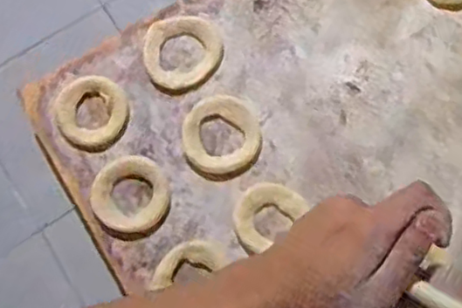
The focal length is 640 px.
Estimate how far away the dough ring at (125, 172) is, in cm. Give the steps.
Opposite edges: (129, 155), (129, 237)
Actual size ~ 6.6 cm
Size in pixels = 237 - 155 = 82 px
Distance from the camera = focal length * actual size / size in pixels = 640 * 6.6 / 82 = 51.5 cm
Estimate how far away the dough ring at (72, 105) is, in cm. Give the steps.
Opposite edges: (52, 111), (129, 111)
Actual size ~ 6.5 cm
Size in pixels = 129 - 52 = 77 px
Distance from the camera = focal length * actual size / size in pixels = 640 * 6.5 / 77 = 54.0 cm
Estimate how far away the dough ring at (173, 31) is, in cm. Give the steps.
Opposite edges: (142, 53), (223, 53)
Actual size ~ 7.1 cm
Size in pixels = 223 - 142 = 81 px
Distance from the camera = focal length * actual size / size in pixels = 640 * 7.1 / 81 = 56.1 cm
